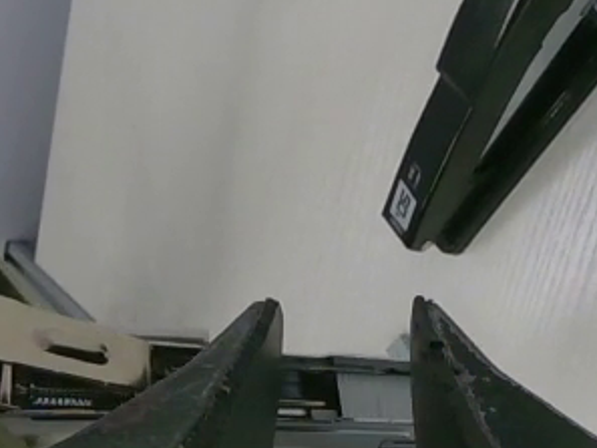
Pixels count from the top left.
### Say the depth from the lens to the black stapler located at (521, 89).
12.1 inches

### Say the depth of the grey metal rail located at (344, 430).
6.2 inches

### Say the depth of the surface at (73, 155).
26.8 inches

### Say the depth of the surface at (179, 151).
21.6 inches

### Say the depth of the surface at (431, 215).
13.0 inches

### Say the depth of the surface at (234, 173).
19.6 inches

